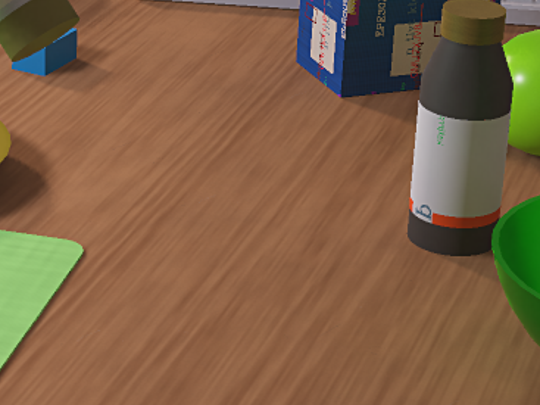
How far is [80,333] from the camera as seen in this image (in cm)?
89.6

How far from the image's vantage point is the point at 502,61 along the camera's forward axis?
3.164 feet

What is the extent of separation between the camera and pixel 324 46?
1.187 metres

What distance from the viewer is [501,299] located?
950 millimetres

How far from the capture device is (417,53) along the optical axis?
46.66 inches

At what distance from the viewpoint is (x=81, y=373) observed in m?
0.864
